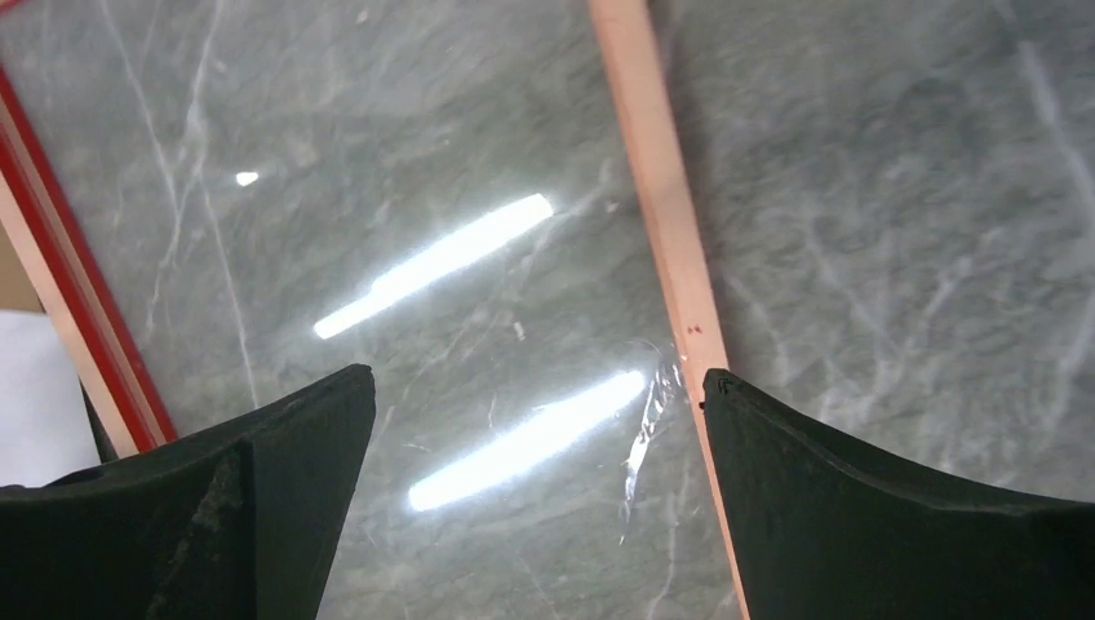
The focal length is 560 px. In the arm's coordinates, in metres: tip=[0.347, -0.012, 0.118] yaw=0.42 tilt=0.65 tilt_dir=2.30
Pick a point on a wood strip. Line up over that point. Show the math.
Wood strip: at (670, 261)
Spot straight below the gripper: (600, 288)
Gap right in the image ~ 0.031 m
Gap up in the image ~ 0.018 m
Image right, in the arm's axes = (cos(yaw), sin(yaw)) = (cos(0.42), sin(0.42)) = (0.913, 0.408)
Image up, in the arm's axes = (-sin(yaw), cos(yaw)) = (-0.408, 0.913)
Move = gap right * image right + gap up * image up = 0.031 * (0.913, 0.408) + 0.018 * (-0.408, 0.913) = (0.021, 0.029) m
Target = tip + move = (0.347, -0.012) + (0.021, 0.029) = (0.368, 0.017) m
Distance to move = sqrt(0.021**2 + 0.029**2) = 0.036 m
Lined up already (within 0.02 m)? 0.036 >= 0.02, so no
